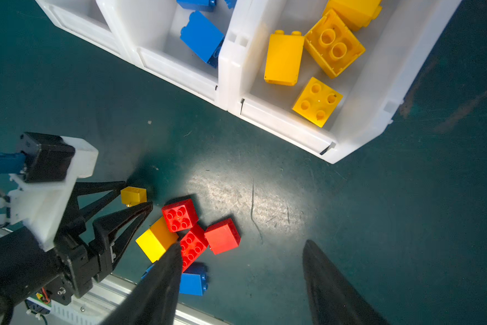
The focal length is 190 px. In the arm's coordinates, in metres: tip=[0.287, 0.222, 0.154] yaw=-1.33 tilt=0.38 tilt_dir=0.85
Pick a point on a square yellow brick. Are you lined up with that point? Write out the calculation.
Square yellow brick: pixel (157, 240)
Spot straight below the gripper: (262, 178)
Gap right in the picture ~ -0.135 m
Gap up in the picture ~ -0.082 m
Picture right, in the arm's axes = (cos(yaw), sin(yaw)) = (cos(-1.33), sin(-1.33)) = (0.238, -0.971)
Picture up, in the arm's axes = (-sin(yaw), cos(yaw)) = (0.971, 0.238)
Move = gap right * picture right + gap up * picture up = -0.135 * (0.238, -0.971) + (-0.082) * (0.971, 0.238) = (-0.112, 0.112) m
New position = tip + move = (0.287, 0.222) + (-0.112, 0.112) = (0.175, 0.334) m
Distance to move = sqrt((-0.112)**2 + 0.112**2) = 0.158 m
Lined up (within 0.02 m)? 0.158 >= 0.02, so no
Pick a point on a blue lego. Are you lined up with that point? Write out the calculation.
Blue lego: pixel (201, 35)
Spot straight below the gripper: (262, 178)
Gap right in the picture ~ -0.063 m
Gap up in the picture ~ 0.145 m
Picture right, in the arm's axes = (cos(yaw), sin(yaw)) = (cos(-1.33), sin(-1.33)) = (0.238, -0.971)
Picture up, in the arm's axes = (-sin(yaw), cos(yaw)) = (0.971, 0.238)
Move = gap right * picture right + gap up * picture up = -0.063 * (0.238, -0.971) + 0.145 * (0.971, 0.238) = (0.126, 0.096) m
New position = tip + move = (0.287, 0.222) + (0.126, 0.096) = (0.413, 0.318) m
Distance to move = sqrt(0.126**2 + 0.096**2) = 0.158 m
Lined up (within 0.02 m)? 0.158 >= 0.02, so no
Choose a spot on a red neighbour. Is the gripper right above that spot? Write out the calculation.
Red neighbour: pixel (223, 236)
Spot straight below the gripper: (262, 178)
Gap right in the picture ~ -0.048 m
Gap up in the picture ~ -0.075 m
Picture right, in the arm's axes = (cos(yaw), sin(yaw)) = (cos(-1.33), sin(-1.33)) = (0.238, -0.971)
Picture up, in the arm's axes = (-sin(yaw), cos(yaw)) = (0.971, 0.238)
Move = gap right * picture right + gap up * picture up = -0.048 * (0.238, -0.971) + (-0.075) * (0.971, 0.238) = (-0.084, 0.029) m
New position = tip + move = (0.287, 0.222) + (-0.084, 0.029) = (0.203, 0.251) m
Distance to move = sqrt((-0.084)**2 + 0.029**2) = 0.089 m
Lined up (within 0.02 m)? 0.089 >= 0.02, so no
